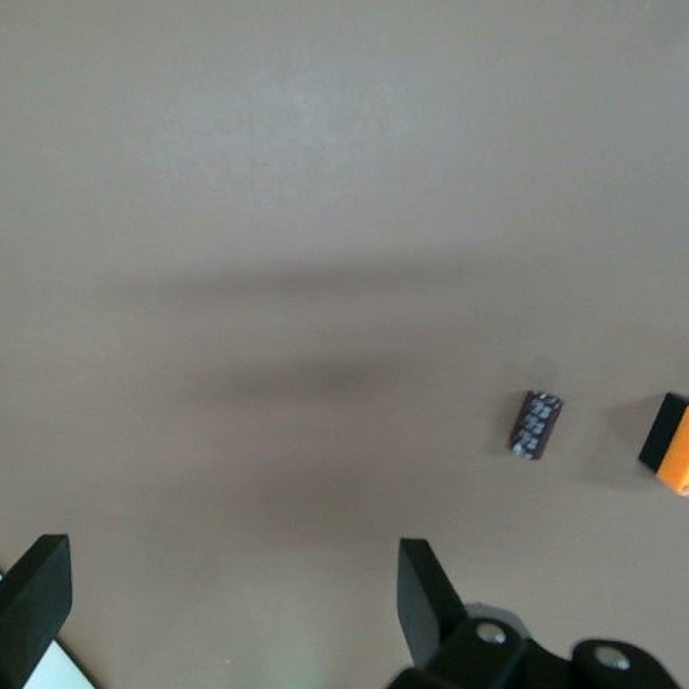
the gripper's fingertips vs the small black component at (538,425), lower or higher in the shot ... Lower.
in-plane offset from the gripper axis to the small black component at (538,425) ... 10.3 inches right, 2.1 inches down.
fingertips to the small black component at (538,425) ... 17.5 inches.
